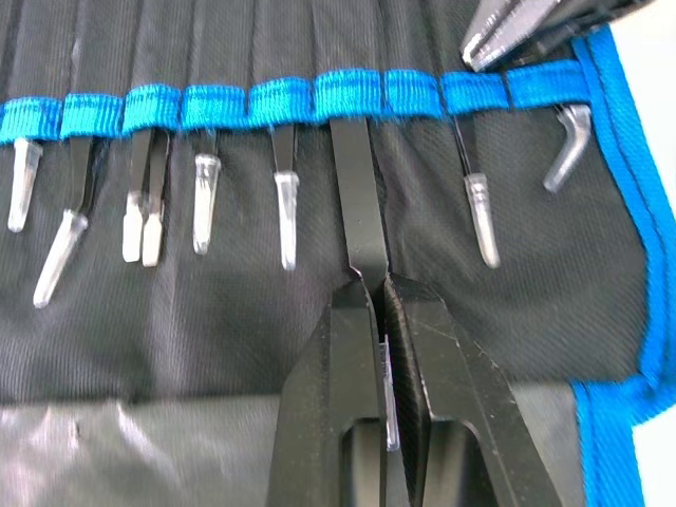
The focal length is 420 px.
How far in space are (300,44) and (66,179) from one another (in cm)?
7.4

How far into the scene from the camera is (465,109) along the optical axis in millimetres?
112

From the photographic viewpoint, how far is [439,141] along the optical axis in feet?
0.373

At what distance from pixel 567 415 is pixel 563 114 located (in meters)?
0.079

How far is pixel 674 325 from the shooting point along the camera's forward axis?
0.316ft

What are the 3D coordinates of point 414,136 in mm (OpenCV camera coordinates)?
(21, -32, 114)

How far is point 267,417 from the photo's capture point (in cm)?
9.8

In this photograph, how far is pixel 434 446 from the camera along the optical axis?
0.059m

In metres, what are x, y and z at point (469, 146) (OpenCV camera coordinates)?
(0.036, -0.029, 0.112)

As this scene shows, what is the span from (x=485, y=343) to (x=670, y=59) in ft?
0.345

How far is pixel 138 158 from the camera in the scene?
0.358 ft

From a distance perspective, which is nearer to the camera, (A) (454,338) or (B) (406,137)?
(A) (454,338)

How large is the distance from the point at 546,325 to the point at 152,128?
4.49 inches

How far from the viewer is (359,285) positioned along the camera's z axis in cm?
9.0

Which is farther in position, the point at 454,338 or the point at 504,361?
the point at 504,361

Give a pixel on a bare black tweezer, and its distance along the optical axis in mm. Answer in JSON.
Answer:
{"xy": [357, 195], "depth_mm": 105}

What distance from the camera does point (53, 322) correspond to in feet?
0.336

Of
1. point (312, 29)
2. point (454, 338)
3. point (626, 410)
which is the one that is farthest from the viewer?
point (312, 29)
